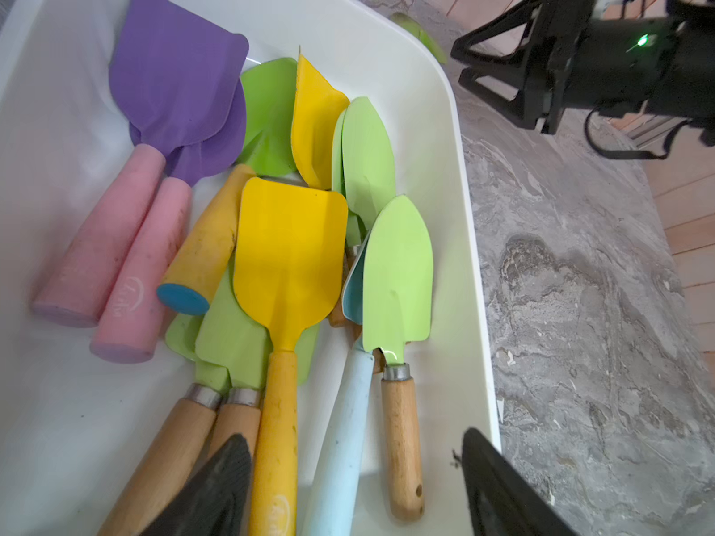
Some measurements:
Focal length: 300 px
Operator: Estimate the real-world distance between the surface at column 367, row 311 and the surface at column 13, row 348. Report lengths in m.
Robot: 0.163 m
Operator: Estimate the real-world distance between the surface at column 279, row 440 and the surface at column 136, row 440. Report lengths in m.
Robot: 0.074 m
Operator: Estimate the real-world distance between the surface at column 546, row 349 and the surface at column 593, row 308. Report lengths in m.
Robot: 0.127 m
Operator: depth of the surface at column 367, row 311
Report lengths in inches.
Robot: 7.1 in
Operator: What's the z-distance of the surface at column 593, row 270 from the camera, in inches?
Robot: 16.7 in
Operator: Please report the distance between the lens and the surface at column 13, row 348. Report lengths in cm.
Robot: 12.6 cm
